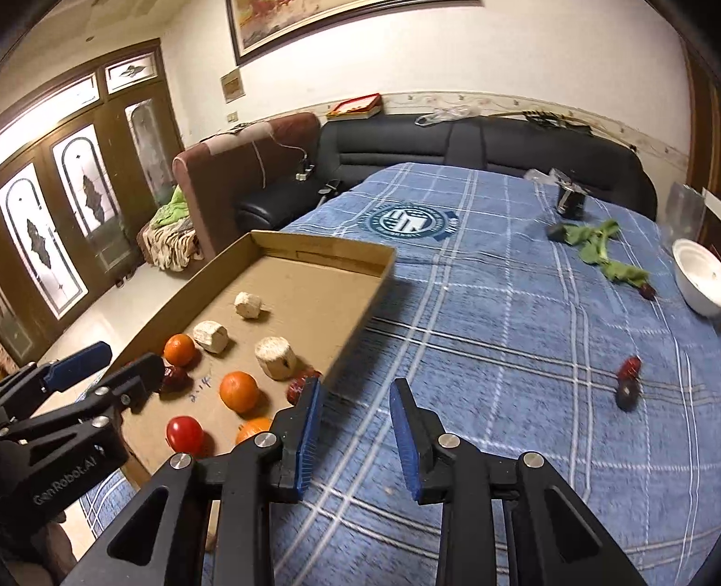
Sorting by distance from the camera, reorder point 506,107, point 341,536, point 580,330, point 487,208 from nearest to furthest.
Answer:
1. point 341,536
2. point 580,330
3. point 487,208
4. point 506,107

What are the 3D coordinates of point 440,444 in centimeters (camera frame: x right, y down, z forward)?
(2.4, 4.5, 7.4)

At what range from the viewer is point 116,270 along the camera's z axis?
86.58 inches

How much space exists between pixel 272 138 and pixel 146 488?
172.6 cm

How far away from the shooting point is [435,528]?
0.12 m

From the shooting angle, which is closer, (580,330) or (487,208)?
(580,330)

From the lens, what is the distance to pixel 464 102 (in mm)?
1185

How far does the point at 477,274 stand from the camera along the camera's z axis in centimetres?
29.8

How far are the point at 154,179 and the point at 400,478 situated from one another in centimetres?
353.6

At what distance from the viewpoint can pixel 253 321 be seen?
10.63 inches

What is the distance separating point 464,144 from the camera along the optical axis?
111.9 cm

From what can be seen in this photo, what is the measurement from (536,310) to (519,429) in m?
0.13

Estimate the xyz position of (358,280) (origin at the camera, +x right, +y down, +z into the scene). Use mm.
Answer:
(-2, -13, 306)

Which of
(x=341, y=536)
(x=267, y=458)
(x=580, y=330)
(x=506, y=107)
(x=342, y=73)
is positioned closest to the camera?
(x=267, y=458)

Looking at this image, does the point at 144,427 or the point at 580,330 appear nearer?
the point at 144,427

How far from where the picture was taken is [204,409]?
193mm

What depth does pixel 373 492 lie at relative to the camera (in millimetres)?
142

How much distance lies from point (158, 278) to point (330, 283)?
2516 mm

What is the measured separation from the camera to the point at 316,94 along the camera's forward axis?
5.214 ft

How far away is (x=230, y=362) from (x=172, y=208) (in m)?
2.36

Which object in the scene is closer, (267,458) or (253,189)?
(267,458)

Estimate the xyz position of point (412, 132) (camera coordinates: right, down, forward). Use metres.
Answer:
(0.256, -0.788, 1.223)

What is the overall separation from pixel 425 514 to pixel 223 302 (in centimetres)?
28.9
